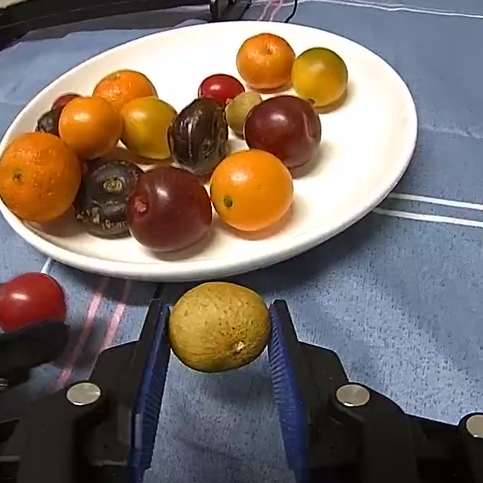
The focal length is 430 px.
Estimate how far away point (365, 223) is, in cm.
21.1
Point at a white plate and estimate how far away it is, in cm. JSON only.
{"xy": [367, 148], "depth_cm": 23.6}
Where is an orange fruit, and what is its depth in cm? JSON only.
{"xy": [39, 170], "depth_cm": 18.9}
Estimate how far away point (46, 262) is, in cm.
22.2
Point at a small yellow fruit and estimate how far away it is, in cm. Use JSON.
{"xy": [218, 322], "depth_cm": 11.0}
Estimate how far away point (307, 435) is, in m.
0.070
